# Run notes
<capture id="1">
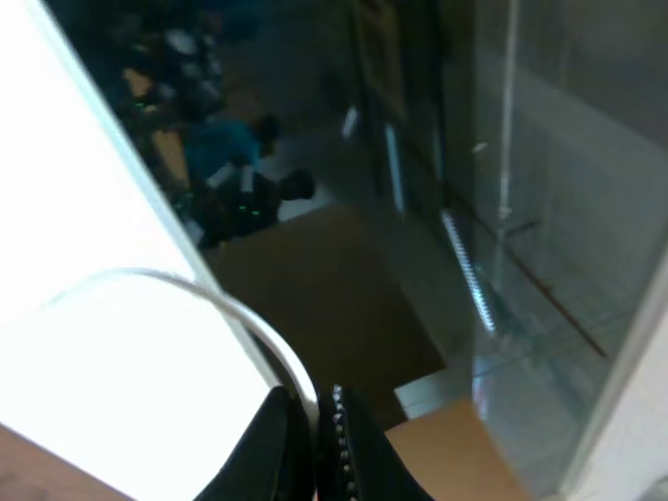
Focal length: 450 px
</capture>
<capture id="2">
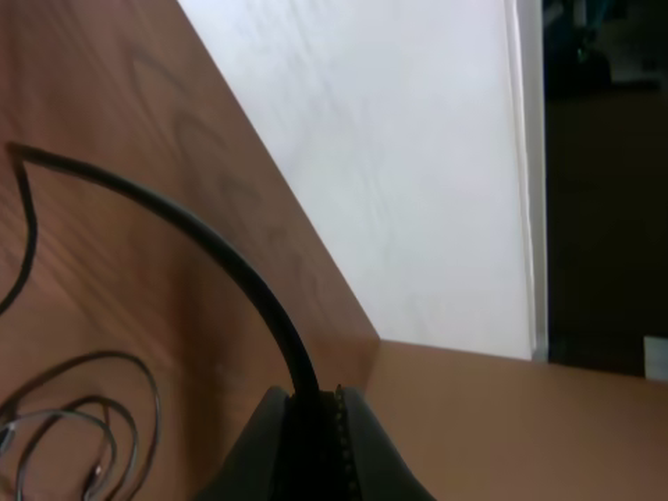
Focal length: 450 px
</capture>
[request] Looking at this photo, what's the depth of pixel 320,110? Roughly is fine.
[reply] about 23 in
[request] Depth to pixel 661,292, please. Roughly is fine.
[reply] about 37 in
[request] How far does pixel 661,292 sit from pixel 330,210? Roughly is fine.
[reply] about 28 in
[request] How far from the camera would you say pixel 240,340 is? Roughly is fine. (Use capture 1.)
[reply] about 28 in
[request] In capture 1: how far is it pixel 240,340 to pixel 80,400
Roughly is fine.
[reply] about 10 in
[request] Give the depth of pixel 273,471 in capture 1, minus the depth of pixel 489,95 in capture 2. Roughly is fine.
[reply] -17 in
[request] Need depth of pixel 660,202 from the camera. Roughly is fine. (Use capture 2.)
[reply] about 41 in
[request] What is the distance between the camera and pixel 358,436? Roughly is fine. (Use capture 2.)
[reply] about 3 in
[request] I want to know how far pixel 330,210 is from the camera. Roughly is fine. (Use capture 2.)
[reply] about 30 in
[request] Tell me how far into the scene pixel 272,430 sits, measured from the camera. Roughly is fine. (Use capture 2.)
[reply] about 3 in
